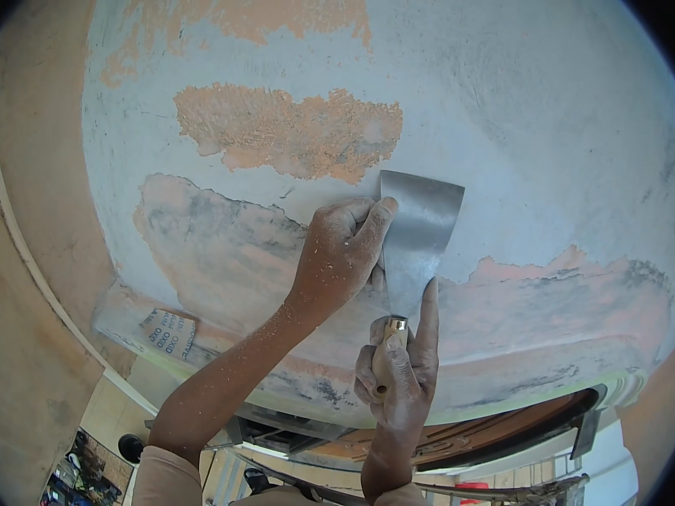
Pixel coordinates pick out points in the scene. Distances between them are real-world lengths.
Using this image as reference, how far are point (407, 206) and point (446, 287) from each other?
123mm

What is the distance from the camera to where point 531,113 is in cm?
14.9

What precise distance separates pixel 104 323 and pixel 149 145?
1.116 ft

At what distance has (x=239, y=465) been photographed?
4.180 feet

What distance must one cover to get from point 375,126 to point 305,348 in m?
0.34

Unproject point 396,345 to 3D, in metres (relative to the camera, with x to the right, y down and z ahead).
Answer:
(0.048, 0.074, 0.196)

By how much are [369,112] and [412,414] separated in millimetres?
244

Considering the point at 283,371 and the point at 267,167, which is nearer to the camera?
the point at 267,167

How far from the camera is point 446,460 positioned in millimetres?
1833

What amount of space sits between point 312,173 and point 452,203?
122 mm

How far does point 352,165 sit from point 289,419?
2.751 ft

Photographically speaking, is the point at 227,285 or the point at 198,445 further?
the point at 227,285

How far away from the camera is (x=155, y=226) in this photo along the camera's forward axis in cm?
27.5

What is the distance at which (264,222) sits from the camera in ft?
0.84

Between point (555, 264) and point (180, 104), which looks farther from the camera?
point (555, 264)

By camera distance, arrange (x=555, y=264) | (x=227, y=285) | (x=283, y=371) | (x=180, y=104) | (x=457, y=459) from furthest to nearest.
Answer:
(x=457, y=459) → (x=283, y=371) → (x=227, y=285) → (x=555, y=264) → (x=180, y=104)

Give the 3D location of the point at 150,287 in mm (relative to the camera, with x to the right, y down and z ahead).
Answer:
(-329, 58, 369)

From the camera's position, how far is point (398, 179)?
0.678ft

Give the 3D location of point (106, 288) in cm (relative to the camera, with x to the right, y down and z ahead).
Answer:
(-42.7, 6.1, 33.6)

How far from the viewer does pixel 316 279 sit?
18.5 cm

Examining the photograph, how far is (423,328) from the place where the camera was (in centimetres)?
20.4

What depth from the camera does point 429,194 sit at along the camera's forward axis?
0.20 metres

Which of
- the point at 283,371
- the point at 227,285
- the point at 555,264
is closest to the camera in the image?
the point at 555,264
